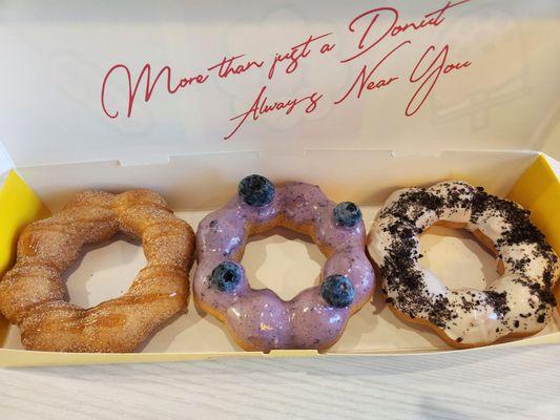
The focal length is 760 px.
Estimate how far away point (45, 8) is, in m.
0.300
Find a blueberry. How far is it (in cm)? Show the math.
Location: (256, 190)
Edge pixels: (240, 186), (273, 195)
Size in the image = √((273 − 240)² + (195 − 186)²) = 34 px
Real size ≈ 1.6 cm
Distance = focal length × real size / size in the image = 760 × 1.6 / 34 = 35.8 cm
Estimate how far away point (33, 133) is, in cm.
34.7
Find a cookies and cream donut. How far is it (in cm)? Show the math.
Location: (464, 306)
Edge pixels: (376, 217), (553, 308)
Size in the image = √((553 − 376)² + (308 − 217)²) = 199 px
Real size ≈ 9.2 cm
Distance = focal length × real size / size in the image = 760 × 9.2 / 199 = 35.1 cm
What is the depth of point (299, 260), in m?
0.377
